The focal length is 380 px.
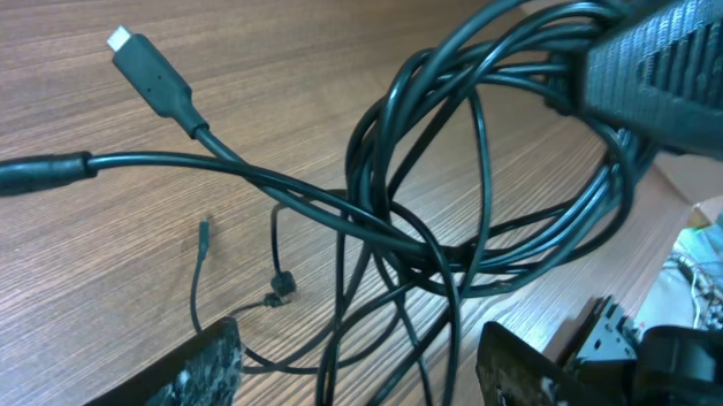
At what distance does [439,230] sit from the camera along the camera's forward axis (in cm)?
46.1

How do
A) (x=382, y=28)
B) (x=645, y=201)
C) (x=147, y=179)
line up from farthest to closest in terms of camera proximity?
(x=645, y=201)
(x=382, y=28)
(x=147, y=179)

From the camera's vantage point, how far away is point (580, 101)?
0.320ft

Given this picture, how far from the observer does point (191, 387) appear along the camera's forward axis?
0.07 m

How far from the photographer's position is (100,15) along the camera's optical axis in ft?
1.35

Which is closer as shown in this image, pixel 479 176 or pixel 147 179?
pixel 147 179

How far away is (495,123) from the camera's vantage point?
0.59 metres

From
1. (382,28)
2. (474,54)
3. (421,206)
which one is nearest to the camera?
(474,54)

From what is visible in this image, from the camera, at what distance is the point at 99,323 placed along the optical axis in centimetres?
29.5

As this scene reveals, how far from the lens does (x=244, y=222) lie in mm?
374

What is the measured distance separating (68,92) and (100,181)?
10.3cm

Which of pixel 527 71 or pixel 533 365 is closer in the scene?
pixel 533 365

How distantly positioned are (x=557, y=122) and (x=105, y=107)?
0.68 m

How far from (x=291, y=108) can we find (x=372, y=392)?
0.33m

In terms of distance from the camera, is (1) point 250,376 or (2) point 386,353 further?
(2) point 386,353

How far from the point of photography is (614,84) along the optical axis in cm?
9.6

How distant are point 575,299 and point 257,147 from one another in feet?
1.50

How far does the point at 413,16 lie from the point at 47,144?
0.54 metres

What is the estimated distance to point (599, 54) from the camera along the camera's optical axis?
9.4 cm

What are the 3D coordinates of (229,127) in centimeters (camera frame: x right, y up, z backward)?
(-14.5, 8.4, -41.2)

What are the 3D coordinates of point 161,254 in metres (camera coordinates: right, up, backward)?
(-0.179, -0.046, -0.333)

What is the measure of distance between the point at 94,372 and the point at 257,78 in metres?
0.34

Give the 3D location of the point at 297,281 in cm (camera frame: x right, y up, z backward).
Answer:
(-6.3, -7.7, -36.9)
